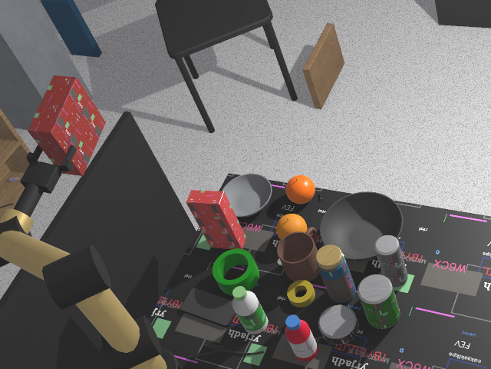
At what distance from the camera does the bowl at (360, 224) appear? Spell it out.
two hundred ten centimetres
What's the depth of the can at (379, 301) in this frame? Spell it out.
one hundred eighty-three centimetres
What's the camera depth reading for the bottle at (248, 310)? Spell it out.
one hundred ninety-three centimetres
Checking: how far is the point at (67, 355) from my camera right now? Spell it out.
two hundred twenty-six centimetres
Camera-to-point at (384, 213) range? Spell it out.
two hundred eight centimetres
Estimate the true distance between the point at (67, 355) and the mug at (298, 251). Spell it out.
sixty-seven centimetres
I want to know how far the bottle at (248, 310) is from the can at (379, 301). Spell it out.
twenty-nine centimetres
